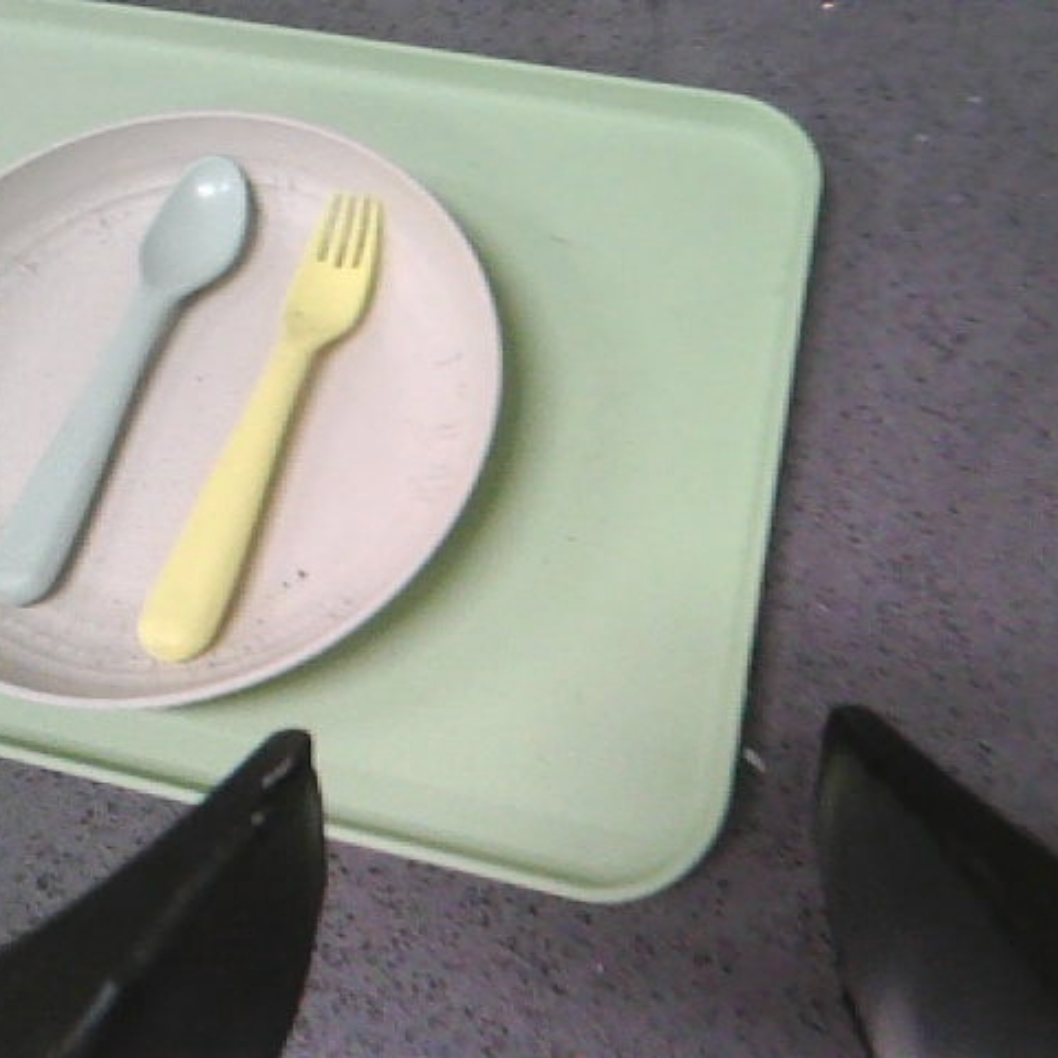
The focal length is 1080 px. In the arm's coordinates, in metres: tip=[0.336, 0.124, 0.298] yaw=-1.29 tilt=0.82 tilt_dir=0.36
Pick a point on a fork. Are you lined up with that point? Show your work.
Fork: at (261, 463)
Going straight down, the gripper lands at: (650, 942)
Error right in the picture: about -0.110 m
Error up in the picture: about 0.135 m
Picture right, in the arm's axes = (cos(yaw), sin(yaw)) = (cos(-1.29), sin(-1.29)) = (0.277, -0.961)
Picture up, in the arm's axes = (-sin(yaw), cos(yaw)) = (0.961, 0.277)
Move = error right * picture right + error up * picture up = -0.110 * (0.277, -0.961) + 0.135 * (0.961, 0.277) = (0.099, 0.143) m
Goal = tip + move = (0.336, 0.124) + (0.099, 0.143) = (0.435, 0.267) m
Length of the move = sqrt(0.099^2 + 0.143^2) = 0.174 m
Lined up (within 0.02 m)? 0.174 >= 0.02, so no
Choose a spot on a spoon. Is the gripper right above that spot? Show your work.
Spoon: at (109, 378)
Going straight down, the gripper lands at: (650, 942)
Error right in the picture: about -0.160 m
Error up in the picture: about 0.165 m
Picture right, in the arm's axes = (cos(yaw), sin(yaw)) = (cos(-1.29), sin(-1.29)) = (0.277, -0.961)
Picture up, in the arm's axes = (-sin(yaw), cos(yaw)) = (0.961, 0.277)
Move = error right * picture right + error up * picture up = -0.160 * (0.277, -0.961) + 0.165 * (0.961, 0.277) = (0.114, 0.199) m
Goal = tip + move = (0.336, 0.124) + (0.114, 0.199) = (0.450, 0.323) m
Length of the move = sqrt(0.114^2 + 0.199^2) = 0.229 m
Lined up (within 0.02 m)? 0.229 >= 0.02, so no
